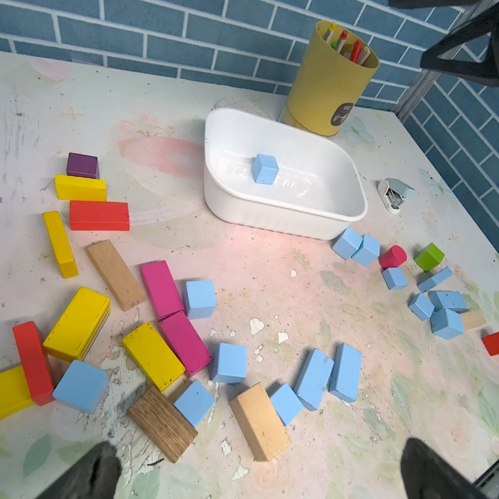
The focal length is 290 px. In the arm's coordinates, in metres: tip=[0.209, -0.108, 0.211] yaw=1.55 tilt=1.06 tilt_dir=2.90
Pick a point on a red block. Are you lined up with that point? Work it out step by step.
Red block: at (26, 332)
Going straight down, the gripper lands at: (178, 460)
Error right in the picture ≈ -0.136 m
Error up in the picture ≈ 0.083 m
Picture right, in the arm's axes = (cos(yaw), sin(yaw)) = (cos(1.55), sin(1.55)) = (0.021, 1.000)
Picture up, in the arm's axes = (-sin(yaw), cos(yaw)) = (-1.000, 0.021)
Move = error right * picture right + error up * picture up = -0.136 * (0.021, 1.000) + 0.083 * (-1.000, 0.021) = (-0.086, -0.134) m
Target = tip + move = (0.209, -0.108) + (-0.086, -0.134) = (0.123, -0.242) m
Distance to move = sqrt((-0.086)^2 + (-0.134)^2) = 0.159 m
Lined up (within 0.02 m)? 0.159 >= 0.02, so no
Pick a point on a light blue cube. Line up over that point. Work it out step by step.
Light blue cube: at (81, 388)
Going straight down, the gripper lands at: (178, 460)
Error right in the picture ≈ -0.085 m
Error up in the picture ≈ 0.046 m
Picture right, in the arm's axes = (cos(yaw), sin(yaw)) = (cos(1.55), sin(1.55)) = (0.021, 1.000)
Picture up, in the arm's axes = (-sin(yaw), cos(yaw)) = (-1.000, 0.021)
Move = error right * picture right + error up * picture up = -0.085 * (0.021, 1.000) + 0.046 * (-1.000, 0.021) = (-0.048, -0.084) m
Target = tip + move = (0.209, -0.108) + (-0.048, -0.084) = (0.161, -0.192) m
Distance to move = sqrt((-0.048)^2 + (-0.084)^2) = 0.097 m
Lined up to begin with (within 0.02 m)? 0.097 >= 0.02, so no
